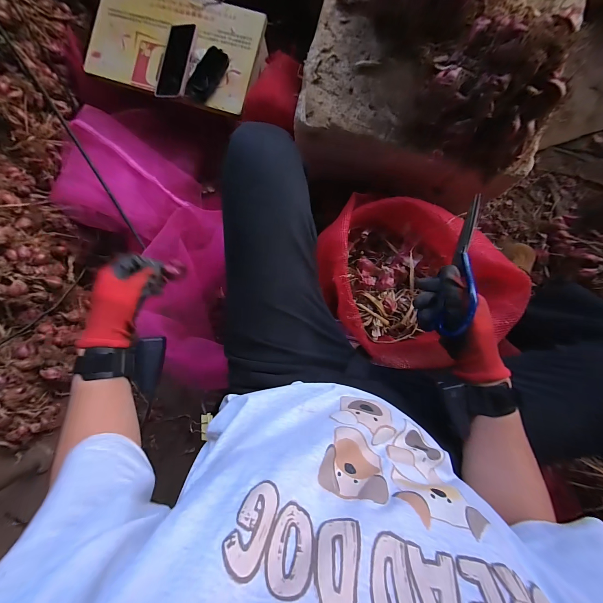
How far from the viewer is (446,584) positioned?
0.566ft

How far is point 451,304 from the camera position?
14.31 inches

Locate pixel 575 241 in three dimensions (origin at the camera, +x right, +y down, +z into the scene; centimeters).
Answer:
(81.3, -17.8, 80.2)

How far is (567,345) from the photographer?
72.9 centimetres

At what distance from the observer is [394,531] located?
188 mm

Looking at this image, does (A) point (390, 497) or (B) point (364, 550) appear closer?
(B) point (364, 550)

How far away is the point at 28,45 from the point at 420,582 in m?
1.199

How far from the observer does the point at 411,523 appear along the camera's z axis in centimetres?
19.6

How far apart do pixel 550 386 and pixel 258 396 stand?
2.872ft

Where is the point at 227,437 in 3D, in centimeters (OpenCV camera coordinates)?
(-8.1, 14.7, 29.4)

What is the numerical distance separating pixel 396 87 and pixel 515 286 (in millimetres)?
413

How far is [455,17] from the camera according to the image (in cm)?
41.7

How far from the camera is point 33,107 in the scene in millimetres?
684

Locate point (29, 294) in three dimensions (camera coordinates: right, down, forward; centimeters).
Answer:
(-72.1, -1.9, 71.6)

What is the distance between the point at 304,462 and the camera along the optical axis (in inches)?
8.21

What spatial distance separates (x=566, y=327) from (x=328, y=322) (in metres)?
0.788

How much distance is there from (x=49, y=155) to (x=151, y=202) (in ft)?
1.041

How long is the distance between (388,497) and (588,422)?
0.938 m

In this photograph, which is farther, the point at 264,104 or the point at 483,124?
the point at 264,104

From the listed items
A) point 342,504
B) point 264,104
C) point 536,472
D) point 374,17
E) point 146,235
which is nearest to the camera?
point 342,504

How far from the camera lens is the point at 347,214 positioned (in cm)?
51.5

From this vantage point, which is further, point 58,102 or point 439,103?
point 58,102

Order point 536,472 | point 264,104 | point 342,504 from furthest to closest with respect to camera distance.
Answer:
point 264,104 > point 536,472 > point 342,504
